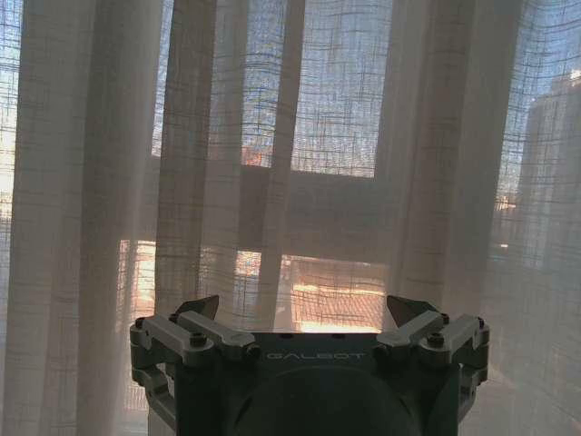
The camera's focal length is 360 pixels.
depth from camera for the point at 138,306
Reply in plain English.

Relative to the camera, the point at 138,306 sits at a depth of 381 millimeters.

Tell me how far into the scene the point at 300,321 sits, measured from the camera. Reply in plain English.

The range from the camera to the point at 300,321 is 441 millimeters.

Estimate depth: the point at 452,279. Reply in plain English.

The point at 452,279 sits 405 millimeters from the camera.

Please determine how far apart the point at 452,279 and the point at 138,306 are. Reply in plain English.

A straight line from the point at 452,279 to the point at 138,306 would be 352 millimeters long.

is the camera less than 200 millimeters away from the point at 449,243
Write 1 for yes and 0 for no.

0

